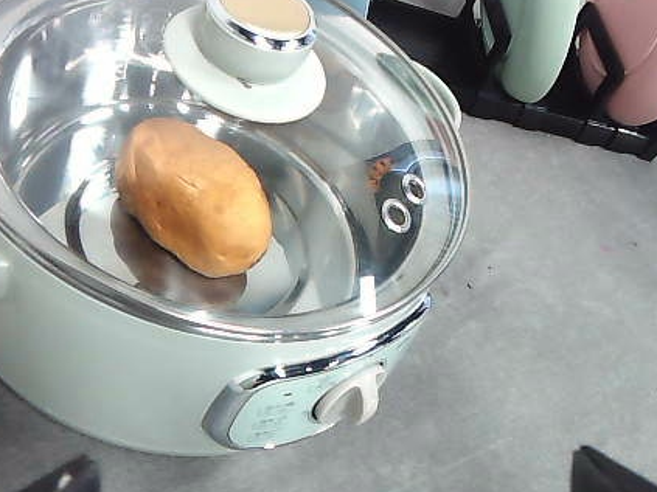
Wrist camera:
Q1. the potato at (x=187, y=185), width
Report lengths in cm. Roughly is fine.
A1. roughly 6 centimetres

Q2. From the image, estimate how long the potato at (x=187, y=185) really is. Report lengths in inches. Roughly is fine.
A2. roughly 4 inches

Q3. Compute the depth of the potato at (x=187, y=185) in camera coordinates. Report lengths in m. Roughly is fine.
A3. roughly 0.35 metres

